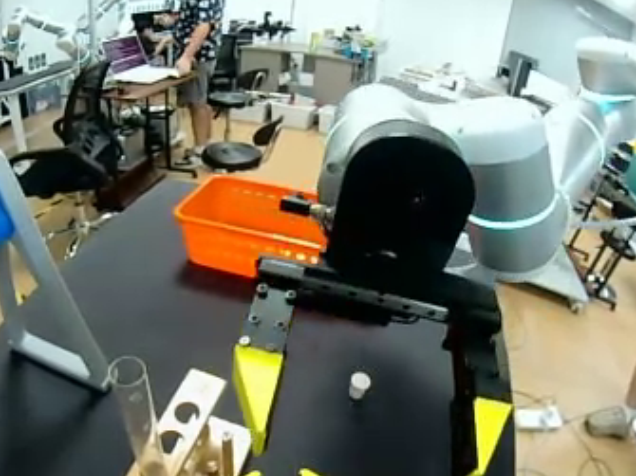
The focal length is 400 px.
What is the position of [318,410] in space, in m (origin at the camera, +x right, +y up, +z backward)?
(0.002, -0.186, -0.409)

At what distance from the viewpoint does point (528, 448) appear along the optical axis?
121.5 centimetres

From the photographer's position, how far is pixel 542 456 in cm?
118.9

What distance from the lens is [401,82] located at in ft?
8.446

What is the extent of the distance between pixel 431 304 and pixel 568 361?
195.8 cm

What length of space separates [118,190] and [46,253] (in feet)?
7.225

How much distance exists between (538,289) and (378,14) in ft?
12.550

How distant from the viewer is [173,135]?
2.811 meters

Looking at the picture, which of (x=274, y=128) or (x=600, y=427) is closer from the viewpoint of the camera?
(x=600, y=427)

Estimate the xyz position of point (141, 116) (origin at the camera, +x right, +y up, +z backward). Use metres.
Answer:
(-1.221, 0.929, -2.624)

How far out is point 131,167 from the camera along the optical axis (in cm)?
239.6

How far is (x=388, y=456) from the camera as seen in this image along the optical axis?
0.372m

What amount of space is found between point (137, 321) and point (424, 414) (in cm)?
37.7

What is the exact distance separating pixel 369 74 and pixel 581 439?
3904mm

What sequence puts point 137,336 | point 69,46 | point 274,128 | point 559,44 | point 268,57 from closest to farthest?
point 137,336, point 274,128, point 69,46, point 268,57, point 559,44

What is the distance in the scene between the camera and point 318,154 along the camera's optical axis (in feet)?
10.552

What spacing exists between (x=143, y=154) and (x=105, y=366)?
251.5cm

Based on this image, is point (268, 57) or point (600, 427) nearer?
point (600, 427)

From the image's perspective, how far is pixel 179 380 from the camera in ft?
1.351

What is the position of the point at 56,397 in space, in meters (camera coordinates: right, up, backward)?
(-0.294, -0.166, -0.356)

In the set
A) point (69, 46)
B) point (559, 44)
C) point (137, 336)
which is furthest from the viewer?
point (559, 44)

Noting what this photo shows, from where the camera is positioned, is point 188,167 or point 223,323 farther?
point 188,167

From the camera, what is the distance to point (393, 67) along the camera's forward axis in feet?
15.347
